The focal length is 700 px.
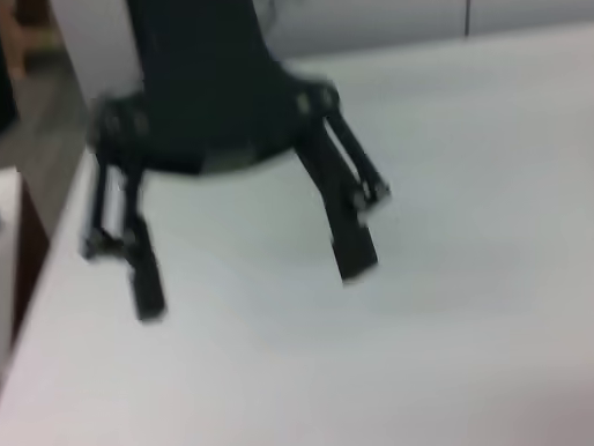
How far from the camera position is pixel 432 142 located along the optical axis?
0.52 meters

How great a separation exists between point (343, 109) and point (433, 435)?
308 millimetres

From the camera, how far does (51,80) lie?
2235 mm

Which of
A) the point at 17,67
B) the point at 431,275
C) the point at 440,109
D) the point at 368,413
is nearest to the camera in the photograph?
the point at 368,413

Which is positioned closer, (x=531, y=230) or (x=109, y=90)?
(x=531, y=230)

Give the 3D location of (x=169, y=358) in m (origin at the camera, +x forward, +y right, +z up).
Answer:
(0.393, -0.071, -0.076)

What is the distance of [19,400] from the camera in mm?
385

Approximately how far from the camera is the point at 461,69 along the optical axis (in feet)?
1.97

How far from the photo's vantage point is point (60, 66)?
90.53 inches

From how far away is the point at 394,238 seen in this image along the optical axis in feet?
1.47

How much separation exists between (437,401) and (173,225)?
222mm

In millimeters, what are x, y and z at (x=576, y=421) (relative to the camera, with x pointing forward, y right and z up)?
(335, 132, -93)

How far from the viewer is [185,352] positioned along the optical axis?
1.295 ft

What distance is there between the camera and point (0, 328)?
0.71 meters

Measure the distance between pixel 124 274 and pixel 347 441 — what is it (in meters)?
0.19

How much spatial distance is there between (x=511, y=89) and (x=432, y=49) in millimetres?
99

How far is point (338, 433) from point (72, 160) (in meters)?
1.67

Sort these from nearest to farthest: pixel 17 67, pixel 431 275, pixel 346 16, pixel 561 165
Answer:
1. pixel 431 275
2. pixel 561 165
3. pixel 346 16
4. pixel 17 67

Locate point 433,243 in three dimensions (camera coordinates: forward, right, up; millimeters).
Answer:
(440, 86, -13)

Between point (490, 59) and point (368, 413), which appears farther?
point (490, 59)

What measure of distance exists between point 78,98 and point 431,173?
1.82 metres

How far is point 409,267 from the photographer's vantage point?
42.5cm

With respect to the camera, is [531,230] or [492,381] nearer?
[492,381]
